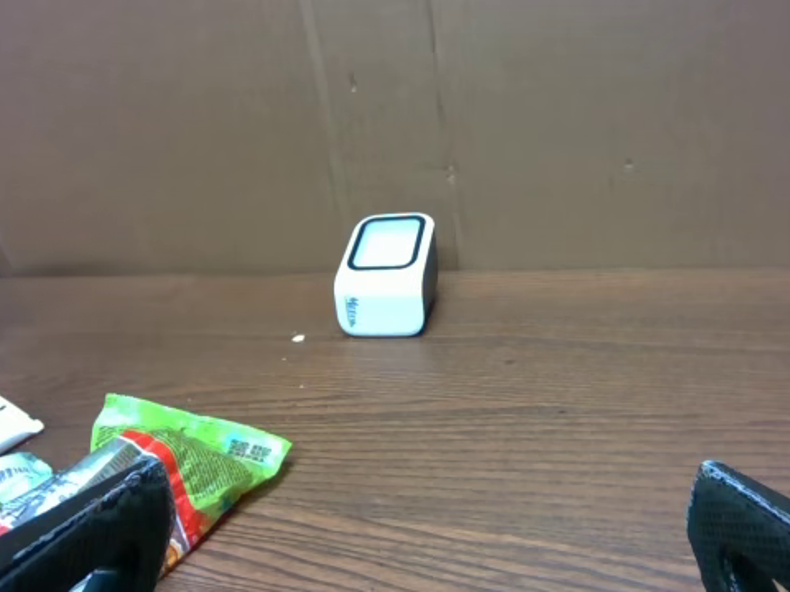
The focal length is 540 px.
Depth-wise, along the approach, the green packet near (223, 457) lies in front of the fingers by 8 in.
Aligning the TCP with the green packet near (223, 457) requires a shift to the left.
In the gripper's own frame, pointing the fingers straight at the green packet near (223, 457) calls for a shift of 5 in to the left and 7 in down.
